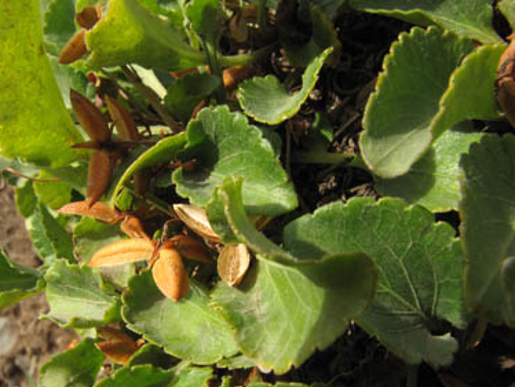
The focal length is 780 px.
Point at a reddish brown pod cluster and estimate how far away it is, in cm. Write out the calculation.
Position in the image: (165, 247)
Endpoints: (59, 211), (248, 267)
Apparent size = sqrt((248 - 59)**2 + (267 - 211)**2) = 197 px
True size ~ 3.2 cm
Depth = focal length * true size / apparent size = 780 * 3.2 / 197 = 12.7 cm
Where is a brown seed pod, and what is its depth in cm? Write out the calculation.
Position in the image: (123, 252)
Endpoints: (90, 260), (153, 245)
Apparent size = sqrt((153 - 90)**2 + (260 - 245)**2) = 65 px
True size ~ 1.1 cm
Depth = focal length * true size / apparent size = 780 * 1.1 / 65 = 13.2 cm
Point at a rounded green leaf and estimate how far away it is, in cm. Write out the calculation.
Position in the image: (400, 270)
Endpoints: (332, 203), (456, 347)
Apparent size = sqrt((456 - 332)**2 + (347 - 203)**2) = 190 px
True size ~ 2.7 cm
Depth = focal length * true size / apparent size = 780 * 2.7 / 190 = 11.1 cm
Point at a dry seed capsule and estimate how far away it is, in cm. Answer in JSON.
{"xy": [171, 273], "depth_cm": 12.2}
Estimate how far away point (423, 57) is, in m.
0.11
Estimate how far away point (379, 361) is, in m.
0.12
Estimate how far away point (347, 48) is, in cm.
13.7
